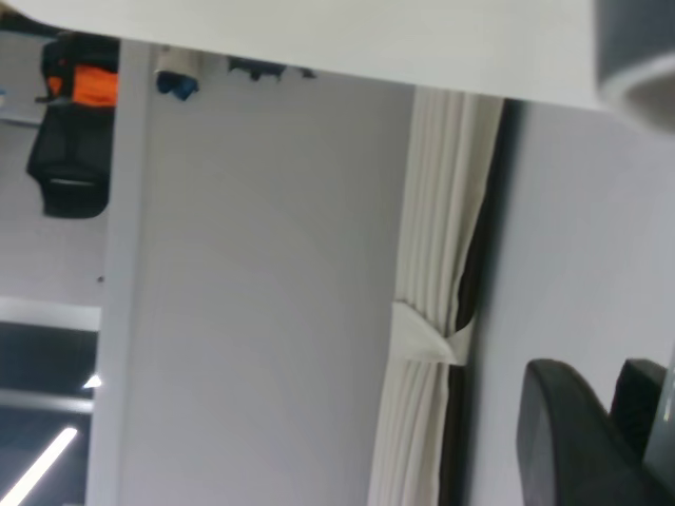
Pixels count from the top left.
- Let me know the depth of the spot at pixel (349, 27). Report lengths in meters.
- The camera is 0.424 meters from the spot at pixel (349, 27).
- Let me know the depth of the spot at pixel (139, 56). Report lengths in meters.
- The camera is 1.281 meters from the spot at pixel (139, 56).
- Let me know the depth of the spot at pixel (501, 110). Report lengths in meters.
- The camera is 1.078 meters from the spot at pixel (501, 110).
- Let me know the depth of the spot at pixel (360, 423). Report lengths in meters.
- The camera is 1.330 meters from the spot at pixel (360, 423).
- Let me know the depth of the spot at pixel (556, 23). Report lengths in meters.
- The camera is 0.360 meters from the spot at pixel (556, 23).
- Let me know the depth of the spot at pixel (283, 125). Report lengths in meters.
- The camera is 1.292 meters from the spot at pixel (283, 125).
